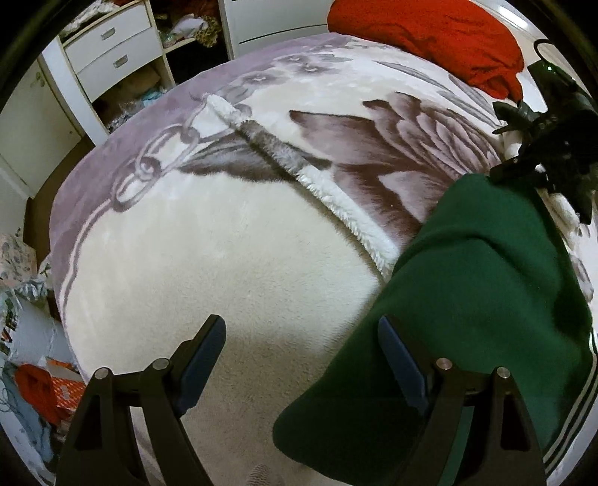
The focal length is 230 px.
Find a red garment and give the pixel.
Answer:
(422, 34)

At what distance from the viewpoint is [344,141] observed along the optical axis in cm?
26.5

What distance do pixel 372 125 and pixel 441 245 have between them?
0.729 ft

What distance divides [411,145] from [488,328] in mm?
257

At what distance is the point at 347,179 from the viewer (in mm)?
236

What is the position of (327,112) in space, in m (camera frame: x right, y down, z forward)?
(0.038, -0.208, 0.298)

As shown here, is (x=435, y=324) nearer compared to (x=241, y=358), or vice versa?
(x=435, y=324)

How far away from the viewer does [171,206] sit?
23.2cm

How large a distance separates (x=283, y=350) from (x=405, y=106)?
417 mm

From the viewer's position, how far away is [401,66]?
16.40 inches

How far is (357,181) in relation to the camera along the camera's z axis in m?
0.234

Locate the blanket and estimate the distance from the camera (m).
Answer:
(299,163), 0.224 m

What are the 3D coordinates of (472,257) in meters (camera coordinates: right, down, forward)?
(0.122, 0.005, 0.130)

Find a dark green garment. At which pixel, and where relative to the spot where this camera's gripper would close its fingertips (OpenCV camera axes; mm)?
(467, 299), offset (106, -3, -16)

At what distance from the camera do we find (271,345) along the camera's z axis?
169 mm

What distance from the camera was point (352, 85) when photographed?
0.343 m

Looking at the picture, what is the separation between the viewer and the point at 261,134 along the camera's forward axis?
9.86 inches

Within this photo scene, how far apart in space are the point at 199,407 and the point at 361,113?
0.419 m

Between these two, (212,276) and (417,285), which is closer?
(417,285)
